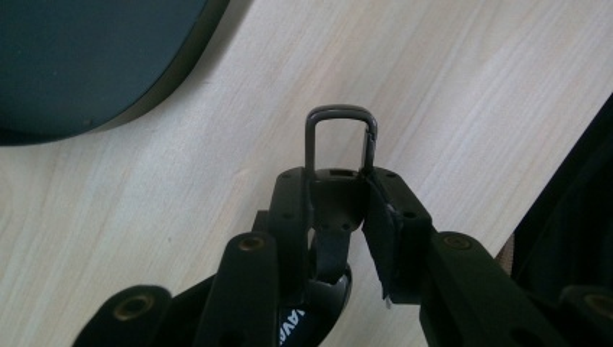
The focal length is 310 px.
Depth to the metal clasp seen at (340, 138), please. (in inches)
6.0in

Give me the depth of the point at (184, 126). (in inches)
5.7in

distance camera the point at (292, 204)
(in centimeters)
8.4cm

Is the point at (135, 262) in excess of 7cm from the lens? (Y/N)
Y

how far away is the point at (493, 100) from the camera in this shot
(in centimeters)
15.7cm

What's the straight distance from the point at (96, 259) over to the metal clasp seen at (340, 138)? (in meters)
0.134m

